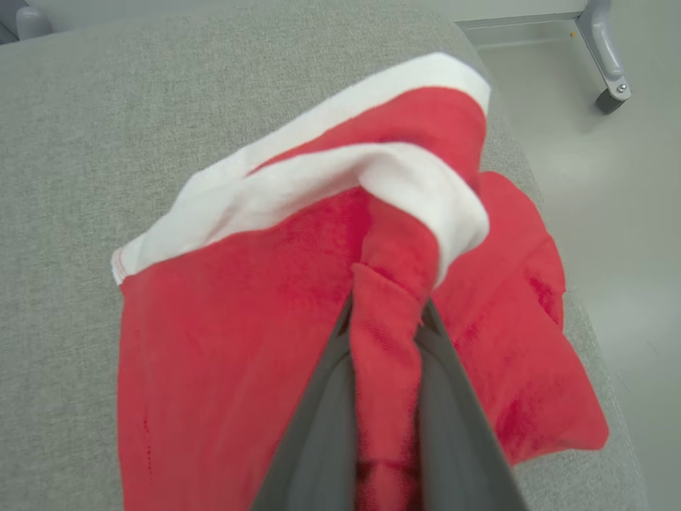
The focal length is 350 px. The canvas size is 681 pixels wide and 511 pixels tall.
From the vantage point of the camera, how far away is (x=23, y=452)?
0.171 meters

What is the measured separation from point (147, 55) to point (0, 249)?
5.55 inches

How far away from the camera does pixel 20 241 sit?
19.4 cm

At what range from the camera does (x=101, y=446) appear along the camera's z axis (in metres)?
0.172

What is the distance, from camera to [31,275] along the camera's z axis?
0.622ft

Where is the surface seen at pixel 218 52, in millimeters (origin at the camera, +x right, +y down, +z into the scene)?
(-79, -130, 228)

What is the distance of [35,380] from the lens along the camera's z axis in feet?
0.584

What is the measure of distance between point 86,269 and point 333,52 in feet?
0.634

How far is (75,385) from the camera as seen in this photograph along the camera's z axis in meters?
0.178

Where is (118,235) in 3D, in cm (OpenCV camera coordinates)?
(-11.9, -1.1, 19.5)

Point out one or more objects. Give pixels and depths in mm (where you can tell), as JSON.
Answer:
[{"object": "red garment", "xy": [225, 340]}, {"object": "grey counter", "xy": [28, 177], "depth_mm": 203}]

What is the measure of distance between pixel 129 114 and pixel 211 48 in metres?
0.067

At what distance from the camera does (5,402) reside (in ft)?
0.576

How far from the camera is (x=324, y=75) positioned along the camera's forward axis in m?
0.224

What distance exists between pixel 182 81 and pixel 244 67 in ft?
0.126
